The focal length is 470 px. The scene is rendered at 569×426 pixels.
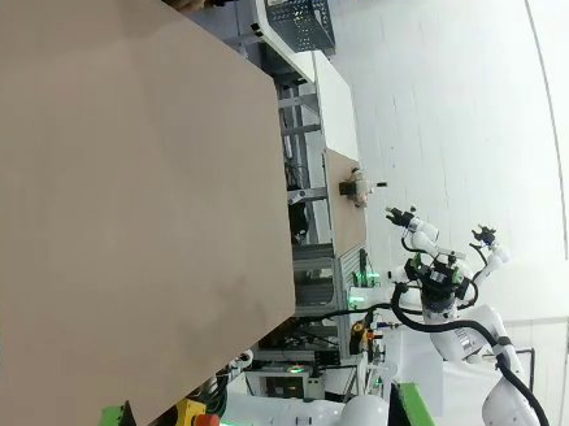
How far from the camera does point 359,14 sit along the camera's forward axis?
4276 mm

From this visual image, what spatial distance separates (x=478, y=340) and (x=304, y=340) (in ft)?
6.07

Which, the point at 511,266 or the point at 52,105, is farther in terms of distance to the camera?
the point at 511,266

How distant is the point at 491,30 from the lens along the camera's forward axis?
387.1 centimetres

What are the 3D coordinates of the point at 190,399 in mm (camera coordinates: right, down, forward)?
(-178, 356, 843)

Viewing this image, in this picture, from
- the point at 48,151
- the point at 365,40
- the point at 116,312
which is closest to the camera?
the point at 48,151

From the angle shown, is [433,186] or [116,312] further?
[433,186]

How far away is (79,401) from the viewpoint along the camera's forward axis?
1.403ft

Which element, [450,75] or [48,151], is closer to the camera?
[48,151]

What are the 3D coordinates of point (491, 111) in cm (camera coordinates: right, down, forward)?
(183.2, -92.2, 385.5)

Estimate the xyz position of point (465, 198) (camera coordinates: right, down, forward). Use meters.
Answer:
(1.578, -0.151, 3.919)

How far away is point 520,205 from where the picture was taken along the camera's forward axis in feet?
12.31

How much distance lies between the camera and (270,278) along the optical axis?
1.02 meters

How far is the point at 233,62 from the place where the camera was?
3.024ft

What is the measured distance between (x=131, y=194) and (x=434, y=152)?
380.0 centimetres

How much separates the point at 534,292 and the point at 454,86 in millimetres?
1930

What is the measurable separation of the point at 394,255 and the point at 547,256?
1.39 meters

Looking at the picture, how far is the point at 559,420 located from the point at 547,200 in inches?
77.61

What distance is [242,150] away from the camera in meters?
0.93

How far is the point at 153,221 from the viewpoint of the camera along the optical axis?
0.60m

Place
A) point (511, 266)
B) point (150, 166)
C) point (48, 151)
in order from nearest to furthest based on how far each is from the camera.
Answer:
point (48, 151) → point (150, 166) → point (511, 266)

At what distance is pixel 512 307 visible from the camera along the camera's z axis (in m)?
3.74

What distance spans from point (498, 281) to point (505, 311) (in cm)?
27.2
